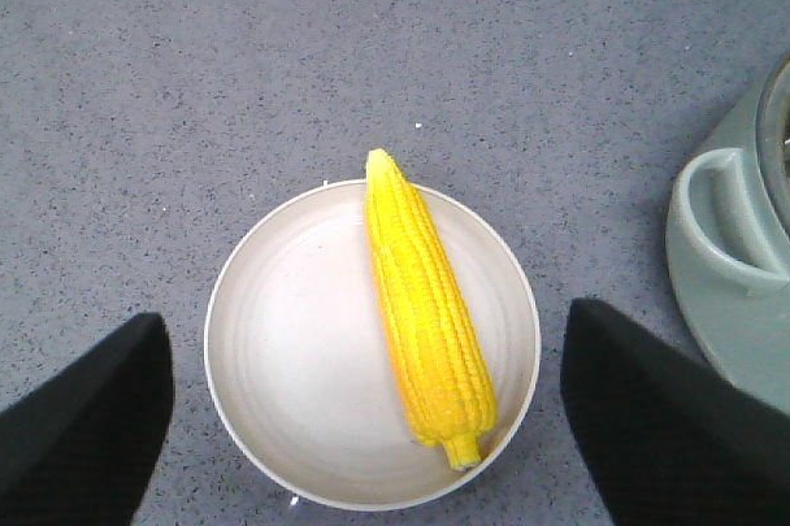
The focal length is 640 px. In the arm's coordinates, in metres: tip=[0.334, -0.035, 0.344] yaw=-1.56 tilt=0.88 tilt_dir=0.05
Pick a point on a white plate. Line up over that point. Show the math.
White plate: at (278, 357)
Spot straight below the gripper: (376, 473)
Gap right in the picture ≈ -0.058 m
Gap up in the picture ≈ 0.065 m
Picture right, in the arm's axes = (cos(yaw), sin(yaw)) = (cos(-1.56), sin(-1.56)) = (0.011, -1.000)
Picture up, in the arm's axes = (-sin(yaw), cos(yaw)) = (1.000, 0.011)
Move = gap right · picture right + gap up · picture up = -0.058 · (0.011, -1.000) + 0.065 · (1.000, 0.011) = (0.064, 0.059) m
New position = tip + move = (0.334, -0.035) + (0.064, 0.059) = (0.398, 0.024) m
Distance to move = √(0.064² + 0.059²) = 0.087 m
Lined up before moving (within 0.02 m)? 0.087 ≥ 0.02, so no
